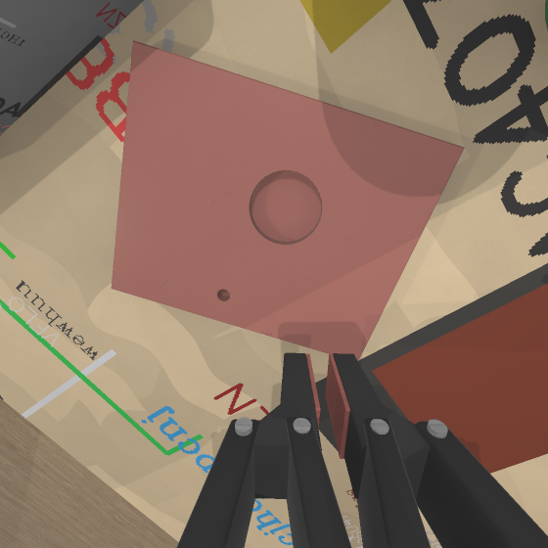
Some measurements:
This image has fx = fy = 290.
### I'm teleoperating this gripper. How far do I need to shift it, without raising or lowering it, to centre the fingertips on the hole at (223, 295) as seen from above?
0.048 m

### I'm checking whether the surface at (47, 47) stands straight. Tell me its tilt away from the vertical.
0 degrees

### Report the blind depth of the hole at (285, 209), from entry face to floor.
0.005 m

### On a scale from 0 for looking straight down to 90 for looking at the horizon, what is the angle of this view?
21 degrees

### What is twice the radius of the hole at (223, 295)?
0.006 m

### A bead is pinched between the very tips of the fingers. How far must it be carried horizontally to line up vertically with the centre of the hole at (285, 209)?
0.062 m

